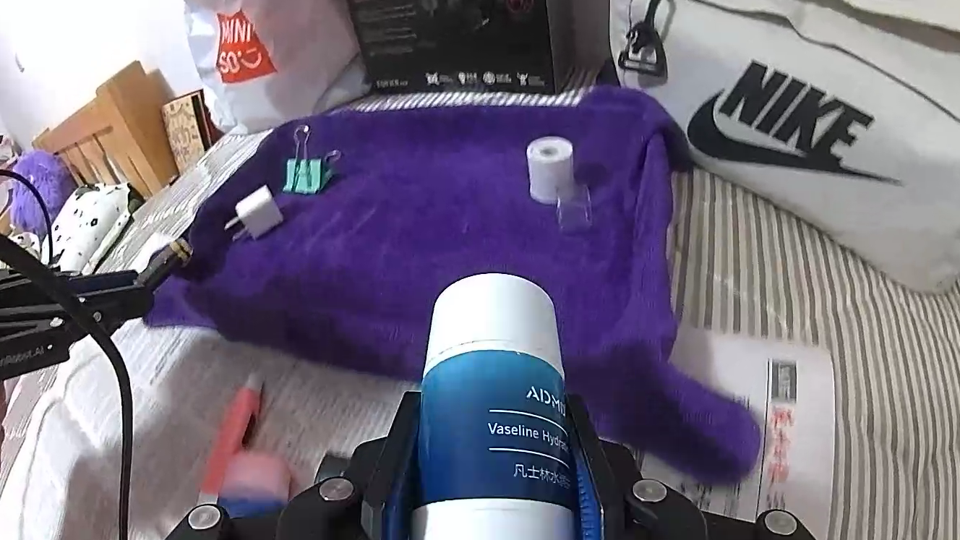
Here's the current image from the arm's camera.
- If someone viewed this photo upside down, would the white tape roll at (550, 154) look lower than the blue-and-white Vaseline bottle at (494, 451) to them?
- yes
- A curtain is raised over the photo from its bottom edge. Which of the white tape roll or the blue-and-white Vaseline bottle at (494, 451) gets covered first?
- the blue-and-white Vaseline bottle
